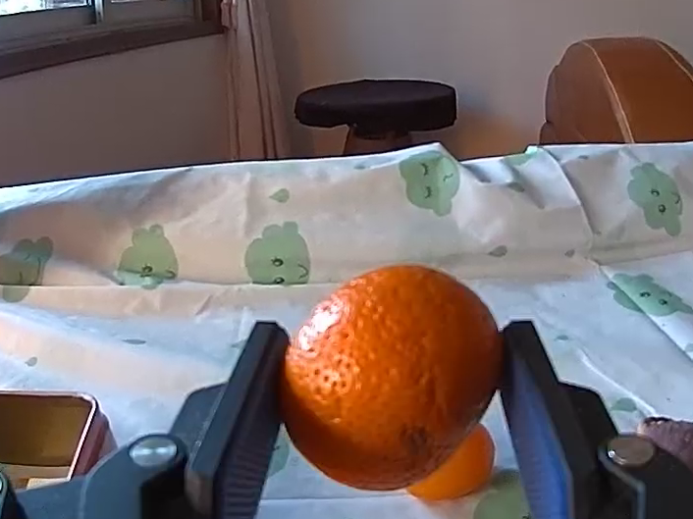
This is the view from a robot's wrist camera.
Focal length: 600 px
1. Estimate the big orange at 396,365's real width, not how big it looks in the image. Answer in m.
0.034 m
